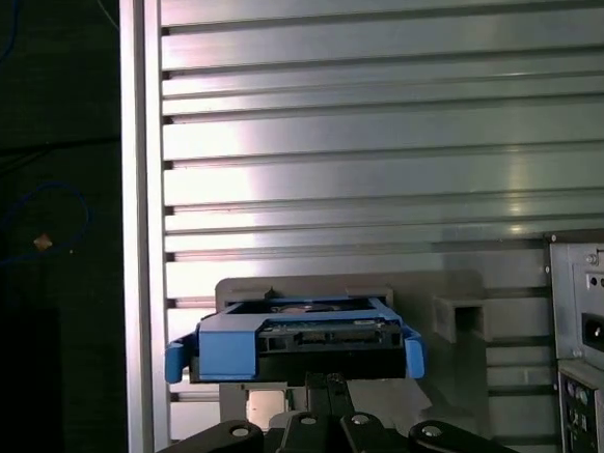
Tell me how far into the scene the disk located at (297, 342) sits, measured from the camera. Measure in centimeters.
about 18.8 centimeters
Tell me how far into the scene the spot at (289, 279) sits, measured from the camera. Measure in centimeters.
about 33.9 centimeters
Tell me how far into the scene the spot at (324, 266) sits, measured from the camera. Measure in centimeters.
about 34.1 centimeters
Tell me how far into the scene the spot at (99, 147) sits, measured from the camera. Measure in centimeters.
about 119.2 centimeters
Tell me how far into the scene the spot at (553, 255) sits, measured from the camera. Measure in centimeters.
about 32.2 centimeters
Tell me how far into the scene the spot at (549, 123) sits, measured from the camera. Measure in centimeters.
about 33.6 centimeters
